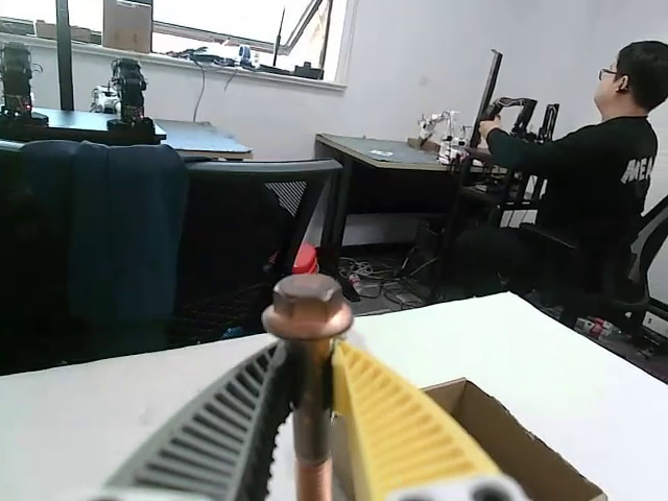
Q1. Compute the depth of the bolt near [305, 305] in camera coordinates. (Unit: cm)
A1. ~12 centimetres

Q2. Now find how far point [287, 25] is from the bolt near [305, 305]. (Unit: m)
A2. ~2.61 metres

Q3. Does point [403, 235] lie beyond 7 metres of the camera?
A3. No

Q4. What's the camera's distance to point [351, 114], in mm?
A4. ~2641 millimetres

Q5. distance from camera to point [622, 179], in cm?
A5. ~154 centimetres

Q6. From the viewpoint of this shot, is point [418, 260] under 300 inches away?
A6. Yes

